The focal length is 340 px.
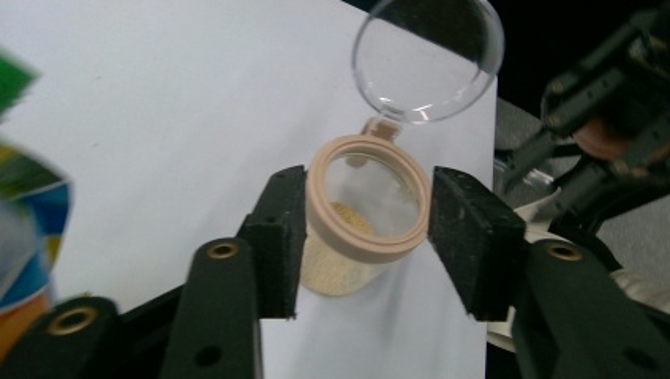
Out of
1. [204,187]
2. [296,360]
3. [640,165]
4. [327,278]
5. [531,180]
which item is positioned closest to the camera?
[640,165]

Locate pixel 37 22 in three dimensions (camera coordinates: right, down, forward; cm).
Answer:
(-26.2, -14.7, 30.1)

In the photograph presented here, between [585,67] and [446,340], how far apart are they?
21.0 centimetres

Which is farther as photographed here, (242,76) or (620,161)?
(242,76)

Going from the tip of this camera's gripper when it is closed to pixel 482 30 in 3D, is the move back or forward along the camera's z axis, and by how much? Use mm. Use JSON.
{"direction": "forward", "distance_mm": 65}

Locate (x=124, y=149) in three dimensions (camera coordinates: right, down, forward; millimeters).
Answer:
(-164, -32, 265)

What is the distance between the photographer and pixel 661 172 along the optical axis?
6.78 inches

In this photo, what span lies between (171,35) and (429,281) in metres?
0.34

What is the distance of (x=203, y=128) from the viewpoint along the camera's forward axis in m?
0.30

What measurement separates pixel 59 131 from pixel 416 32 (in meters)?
0.27

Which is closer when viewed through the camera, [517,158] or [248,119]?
[517,158]

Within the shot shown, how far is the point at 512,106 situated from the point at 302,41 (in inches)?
56.62

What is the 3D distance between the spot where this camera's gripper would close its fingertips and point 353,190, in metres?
0.20

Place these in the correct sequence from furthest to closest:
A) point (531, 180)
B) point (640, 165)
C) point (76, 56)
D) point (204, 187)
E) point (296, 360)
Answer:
point (531, 180)
point (76, 56)
point (204, 187)
point (296, 360)
point (640, 165)

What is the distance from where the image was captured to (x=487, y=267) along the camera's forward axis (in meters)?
0.07

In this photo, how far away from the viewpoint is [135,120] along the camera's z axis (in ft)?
0.92

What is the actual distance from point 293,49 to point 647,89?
31.0cm

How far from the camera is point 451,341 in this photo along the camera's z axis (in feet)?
0.87

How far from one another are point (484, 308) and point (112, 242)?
0.24 m

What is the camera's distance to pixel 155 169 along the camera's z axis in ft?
0.87

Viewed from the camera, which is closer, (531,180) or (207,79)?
(207,79)

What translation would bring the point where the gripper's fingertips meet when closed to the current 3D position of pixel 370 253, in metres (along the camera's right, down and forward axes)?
(0.009, 0.032, 0.069)

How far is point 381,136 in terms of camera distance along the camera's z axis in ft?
0.74

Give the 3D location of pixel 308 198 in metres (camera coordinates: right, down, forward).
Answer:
(-0.014, 0.005, 0.187)

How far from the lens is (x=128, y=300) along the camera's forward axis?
21.4 centimetres

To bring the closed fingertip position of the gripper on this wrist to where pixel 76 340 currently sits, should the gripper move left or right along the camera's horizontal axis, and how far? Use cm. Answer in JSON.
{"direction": "left", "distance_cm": 5.0}

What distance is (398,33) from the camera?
18.3cm
